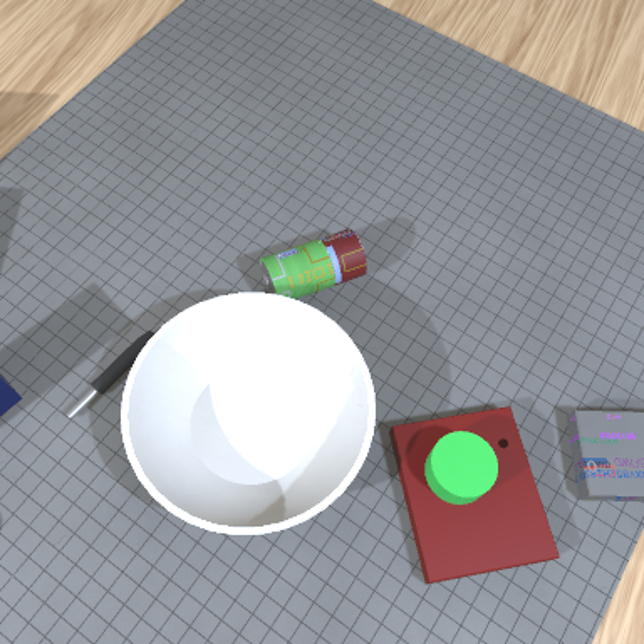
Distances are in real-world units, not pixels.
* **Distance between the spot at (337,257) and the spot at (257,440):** 10 centimeters
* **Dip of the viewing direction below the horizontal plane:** 64°
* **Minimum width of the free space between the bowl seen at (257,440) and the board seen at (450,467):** 2 centimeters
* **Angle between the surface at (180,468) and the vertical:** 46°
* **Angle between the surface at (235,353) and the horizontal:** 37°
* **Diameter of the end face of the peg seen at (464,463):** 3 centimeters
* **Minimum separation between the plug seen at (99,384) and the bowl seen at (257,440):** 2 centimeters
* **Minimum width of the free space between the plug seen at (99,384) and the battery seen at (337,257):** 6 centimeters
